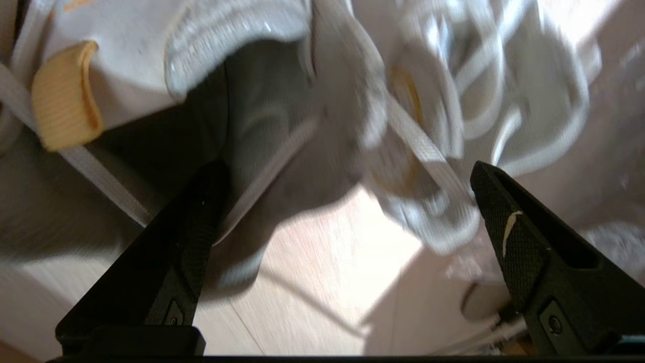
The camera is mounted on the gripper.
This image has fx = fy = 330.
### How far is the point at [20, 292] from where the picture was taken? Answer in a sentence.
The distance between the camera and the point at [20, 292] comes out to 22.0 centimeters.

### How far is it from the point at [373, 206] over to the point at [446, 348]? Answer in a sentence.
The distance of the point at [373, 206] from the point at [446, 348] is about 60.0 centimeters.

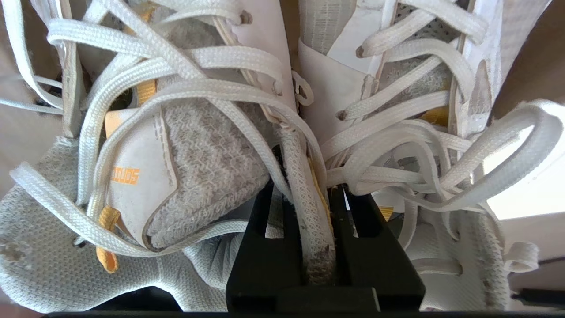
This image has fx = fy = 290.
### How far is the point at [517, 231] from where the picture was taken? Answer in a sentence.
The distance between the camera and the point at [517, 231] comes out to 49.7 centimeters.

### How far is it from the point at [517, 231] over to the point at [522, 216]? Answer in a sentence.
The distance of the point at [517, 231] from the point at [522, 216] is about 5.8 centimeters.

